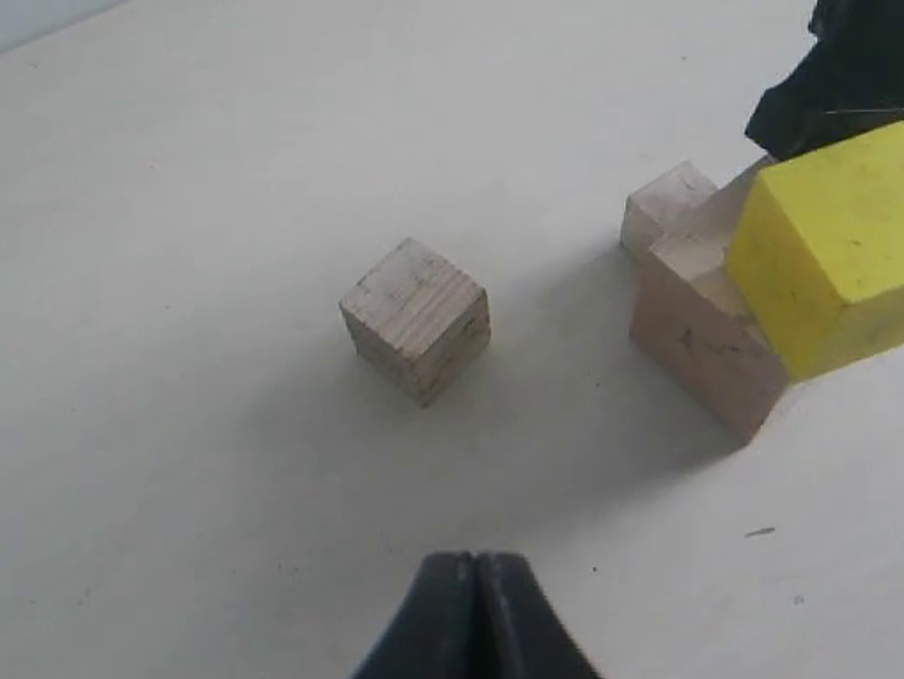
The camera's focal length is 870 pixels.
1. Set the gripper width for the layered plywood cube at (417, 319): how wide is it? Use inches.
That'd be about 2.6 inches.
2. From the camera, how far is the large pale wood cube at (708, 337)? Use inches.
The large pale wood cube at (708, 337) sits about 14.9 inches away.
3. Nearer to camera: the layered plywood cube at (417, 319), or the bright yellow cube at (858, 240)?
The bright yellow cube is nearer the lens.
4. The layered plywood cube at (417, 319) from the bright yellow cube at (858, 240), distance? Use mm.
Best guess: 187 millimeters.
